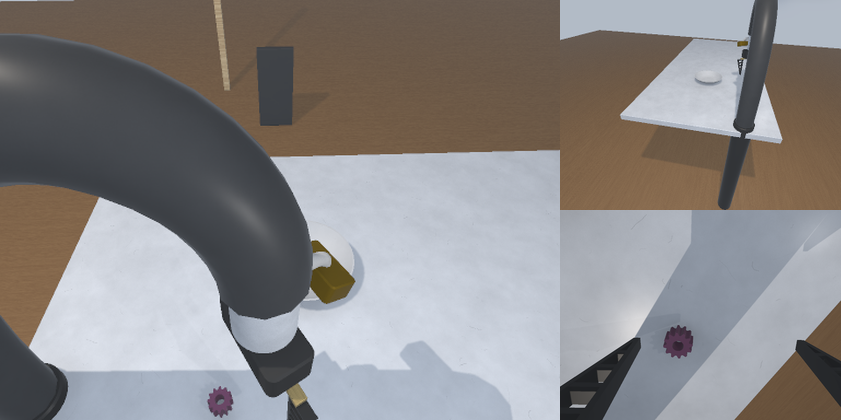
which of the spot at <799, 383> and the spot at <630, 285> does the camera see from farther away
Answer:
The spot at <799, 383>.
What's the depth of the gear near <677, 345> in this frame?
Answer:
26.0 cm.
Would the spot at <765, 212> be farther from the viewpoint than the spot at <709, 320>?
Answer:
No.
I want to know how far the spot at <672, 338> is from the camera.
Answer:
24.4 cm.
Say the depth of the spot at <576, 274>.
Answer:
23.8 cm.
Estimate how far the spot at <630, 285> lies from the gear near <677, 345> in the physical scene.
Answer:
8.9 cm.
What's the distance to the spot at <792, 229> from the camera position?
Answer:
22.0 cm.
